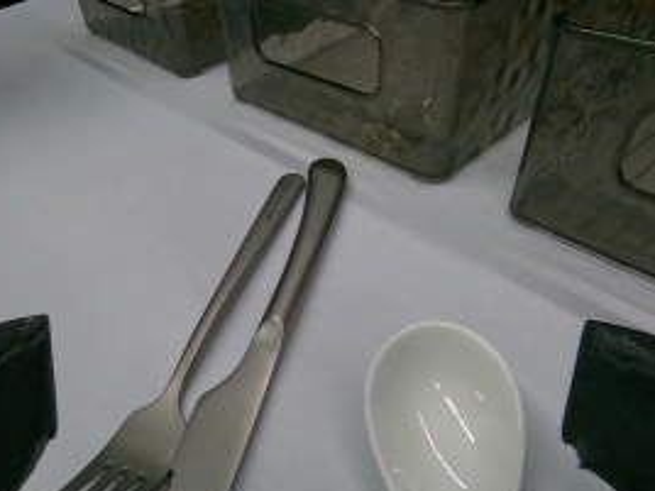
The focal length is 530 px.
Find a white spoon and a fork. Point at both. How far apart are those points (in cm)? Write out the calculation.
White spoon: pixel (443, 396), depth: about 14.8 cm
Fork: pixel (125, 472), depth: about 15.7 cm
Gap across the image: about 9.4 cm
Depth gap = 15.7 - 14.8 = 0.9 cm
Total distance = sqrt(gap across the image^2 + depth gap^2) = sqrt(9.4^2 + 0.9^2) = 9.4 cm
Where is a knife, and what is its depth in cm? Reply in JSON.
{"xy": [208, 458], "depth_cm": 15.8}
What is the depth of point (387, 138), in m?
0.24
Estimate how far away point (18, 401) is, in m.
0.08
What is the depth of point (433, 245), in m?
0.21
